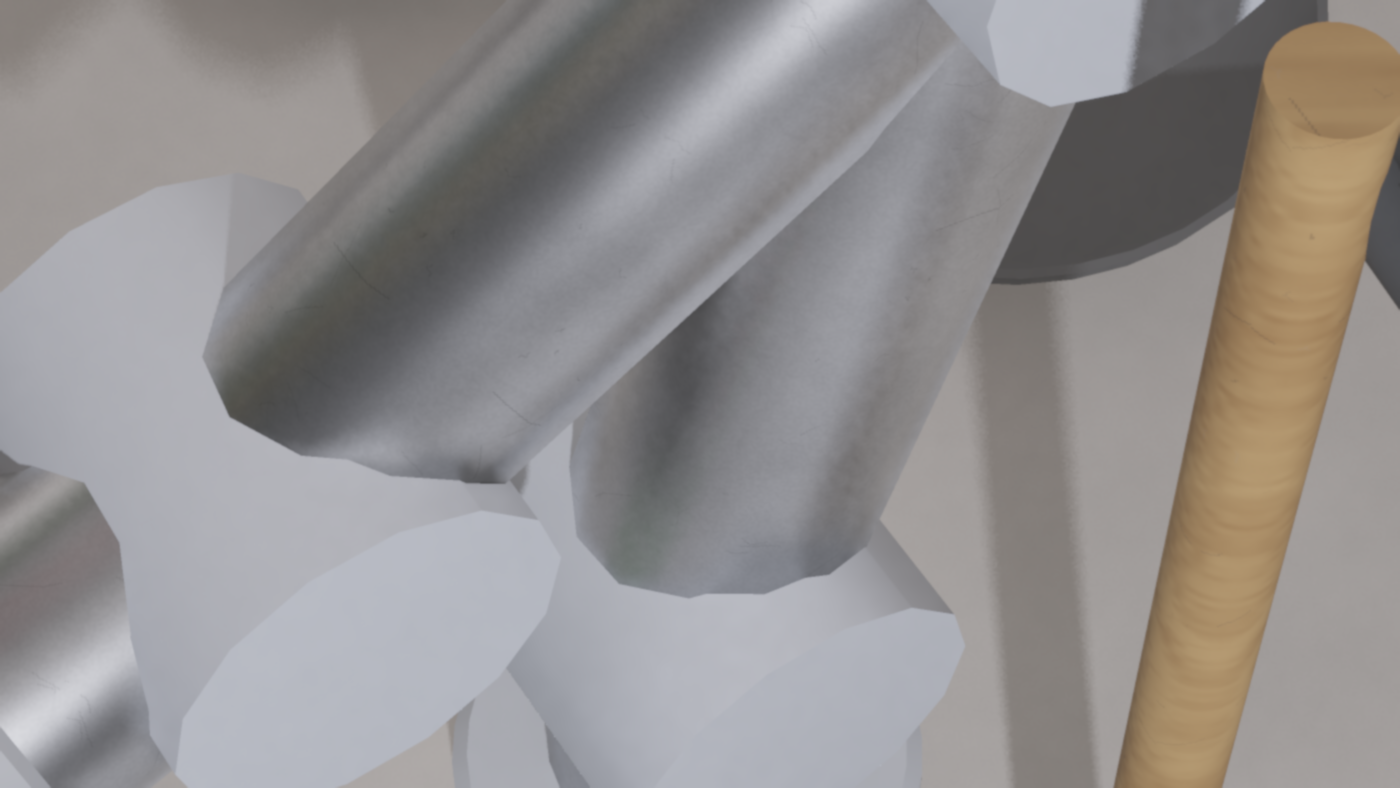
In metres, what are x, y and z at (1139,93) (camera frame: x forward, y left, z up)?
(1.026, -0.127, 0.087)

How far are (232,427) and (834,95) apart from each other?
141mm

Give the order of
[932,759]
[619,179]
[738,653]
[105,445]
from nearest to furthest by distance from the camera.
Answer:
[619,179]
[105,445]
[738,653]
[932,759]

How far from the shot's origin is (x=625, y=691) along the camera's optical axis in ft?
2.524

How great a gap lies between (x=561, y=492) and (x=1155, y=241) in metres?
0.233

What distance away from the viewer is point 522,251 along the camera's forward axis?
0.663 metres

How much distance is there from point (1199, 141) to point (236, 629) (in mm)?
417

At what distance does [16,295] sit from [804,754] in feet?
0.682

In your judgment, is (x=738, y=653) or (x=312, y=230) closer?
(x=312, y=230)

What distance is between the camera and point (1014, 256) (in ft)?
3.238

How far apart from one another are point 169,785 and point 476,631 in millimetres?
214

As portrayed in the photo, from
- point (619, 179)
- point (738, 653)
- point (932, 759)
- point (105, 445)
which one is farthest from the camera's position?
point (932, 759)

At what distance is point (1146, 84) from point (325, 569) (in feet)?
1.383

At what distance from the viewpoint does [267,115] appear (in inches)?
40.66

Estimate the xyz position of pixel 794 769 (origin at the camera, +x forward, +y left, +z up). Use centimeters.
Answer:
(80.4, -2.1, -8.5)

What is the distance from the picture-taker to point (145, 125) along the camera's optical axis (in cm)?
103.1

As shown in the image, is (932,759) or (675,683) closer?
(675,683)

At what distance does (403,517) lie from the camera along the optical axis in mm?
686

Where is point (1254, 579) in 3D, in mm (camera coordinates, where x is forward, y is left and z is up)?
(608, -95, -32)

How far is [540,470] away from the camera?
2.585ft

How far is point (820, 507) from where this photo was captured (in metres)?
0.746

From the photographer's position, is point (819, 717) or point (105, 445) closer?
point (105, 445)

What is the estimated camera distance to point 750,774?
31.14 inches
